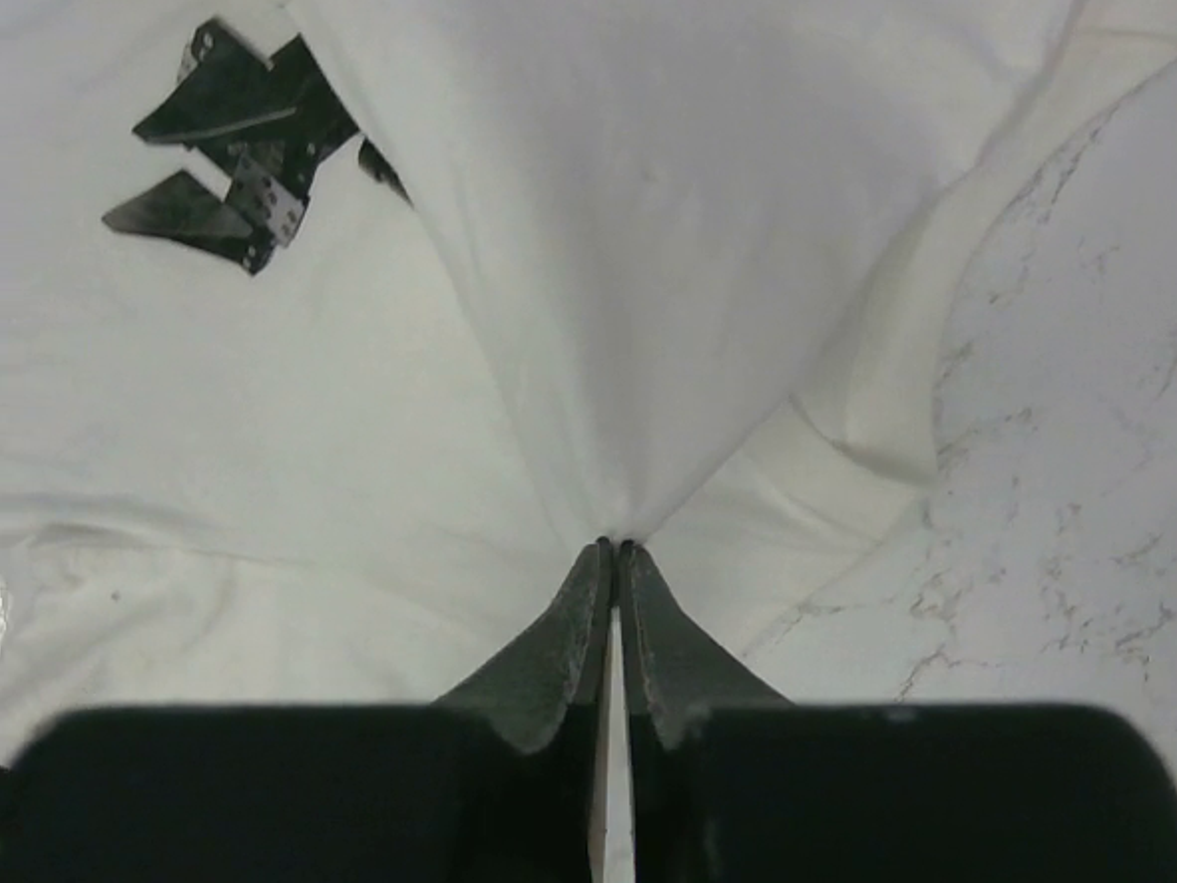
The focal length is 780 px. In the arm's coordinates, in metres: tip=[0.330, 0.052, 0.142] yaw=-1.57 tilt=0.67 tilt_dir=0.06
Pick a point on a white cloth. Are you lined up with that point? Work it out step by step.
White cloth: at (706, 200)
Where the gripper would land if lowered vertically: (635, 448)
Gap right in the image ≈ 0.024 m
Gap up in the image ≈ 0.082 m
Image right, in the arm's axes = (cos(yaw), sin(yaw)) = (cos(-1.57), sin(-1.57)) = (0.001, -1.000)
Image up, in the arm's axes = (-sin(yaw), cos(yaw)) = (1.000, 0.001)
Move = gap right × image right + gap up × image up = 0.024 × (0.001, -1.000) + 0.082 × (1.000, 0.001) = (0.082, -0.024) m
Target = tip + move = (0.330, 0.052) + (0.082, -0.024) = (0.412, 0.028) m
Length of the move = √(0.082² + (-0.024)²) = 0.085 m
Lined up (within 0.02 m)? 0.085 ≥ 0.02, so no
